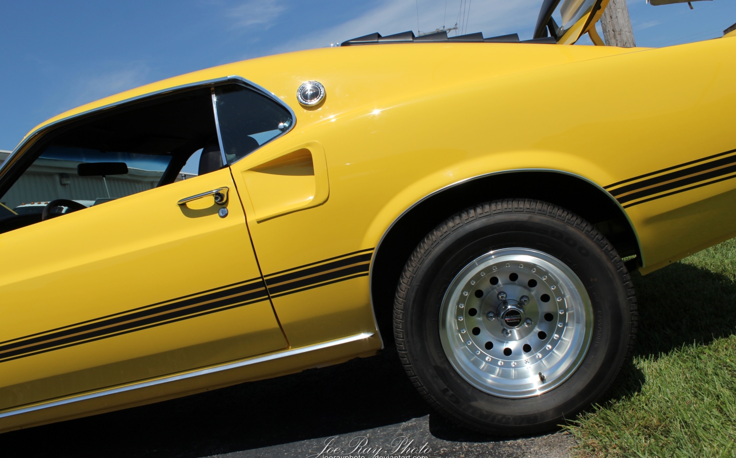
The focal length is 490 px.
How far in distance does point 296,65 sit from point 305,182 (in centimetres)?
53

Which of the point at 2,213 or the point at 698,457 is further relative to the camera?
the point at 2,213

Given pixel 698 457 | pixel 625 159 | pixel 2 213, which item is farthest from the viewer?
pixel 2 213

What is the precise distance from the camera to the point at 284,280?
6.10ft

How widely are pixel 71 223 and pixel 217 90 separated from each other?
0.81 m

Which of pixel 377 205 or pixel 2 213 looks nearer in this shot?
pixel 377 205

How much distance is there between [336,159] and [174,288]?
80 centimetres

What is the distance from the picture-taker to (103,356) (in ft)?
6.53

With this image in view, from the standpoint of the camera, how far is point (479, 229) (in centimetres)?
179

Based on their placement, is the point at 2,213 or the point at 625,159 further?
the point at 2,213

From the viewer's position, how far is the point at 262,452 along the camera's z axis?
212 cm

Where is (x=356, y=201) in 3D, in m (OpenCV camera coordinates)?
(-0.04, -0.10, 1.81)

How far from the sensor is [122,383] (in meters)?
2.04

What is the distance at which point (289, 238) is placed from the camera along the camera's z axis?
1.83 meters

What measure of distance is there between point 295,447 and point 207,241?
988 millimetres

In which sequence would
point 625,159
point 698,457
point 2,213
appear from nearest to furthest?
1. point 698,457
2. point 625,159
3. point 2,213

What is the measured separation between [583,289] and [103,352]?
1916 mm

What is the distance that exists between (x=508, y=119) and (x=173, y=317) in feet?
4.89

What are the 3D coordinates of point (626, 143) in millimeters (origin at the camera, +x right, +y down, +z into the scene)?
(937, -311, 1770)

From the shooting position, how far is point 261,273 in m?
1.85

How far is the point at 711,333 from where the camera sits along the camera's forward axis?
2.36 meters

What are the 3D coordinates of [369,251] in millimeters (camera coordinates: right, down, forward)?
(5, 85, 1836)

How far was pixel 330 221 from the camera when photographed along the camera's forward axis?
5.95ft
